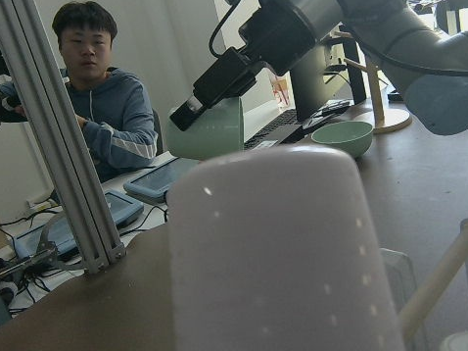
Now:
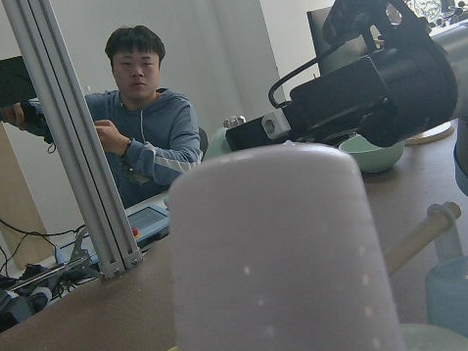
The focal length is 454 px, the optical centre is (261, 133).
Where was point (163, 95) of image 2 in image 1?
[113, 75]
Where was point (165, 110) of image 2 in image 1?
[117, 90]
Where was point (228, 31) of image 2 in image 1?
[175, 7]
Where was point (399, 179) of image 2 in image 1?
[371, 170]
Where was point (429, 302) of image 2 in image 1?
out of view
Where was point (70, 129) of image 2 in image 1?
[51, 124]
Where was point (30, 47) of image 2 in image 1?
[8, 37]
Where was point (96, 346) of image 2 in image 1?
[97, 346]
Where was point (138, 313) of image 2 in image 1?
[135, 310]
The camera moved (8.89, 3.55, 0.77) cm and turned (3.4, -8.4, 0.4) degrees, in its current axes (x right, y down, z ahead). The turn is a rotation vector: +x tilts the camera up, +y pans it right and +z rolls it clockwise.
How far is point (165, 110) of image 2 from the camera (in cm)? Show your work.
Match in image 1: (117, 90)
Lens distortion: small
Without the rotation = (117, 90) rotated by (-3.4, 8.4, -0.4) degrees = (188, 119)
Parallax in x = 188 - 165 = 23 px
Pixels from centre = 188 - 261 = -73 px
Depth = (focal length * move right - pixels from centre * move ahead) / parallax = (454 * 8.89 - (-73) * 0.77) / 23 = (4036.06 - (-56.21)) / 23 = 4092.27 / 23 = 177.9 cm
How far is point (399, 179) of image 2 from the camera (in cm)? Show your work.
Match in image 1: (371, 170)
Lens distortion: small
Without the rotation = (371, 170) rotated by (-3.4, 8.4, -0.4) degrees = (446, 199)
Parallax in x = 446 - 399 = 47 px
Pixels from centre = 446 - 261 = 185 px
Depth = (focal length * move right - pixels from centre * move ahead) / parallax = (454 * 8.89 - 185 * 0.77) / 47 = (4036.06 - 142.45) / 47 = 3893.61 / 47 = 82.8 cm
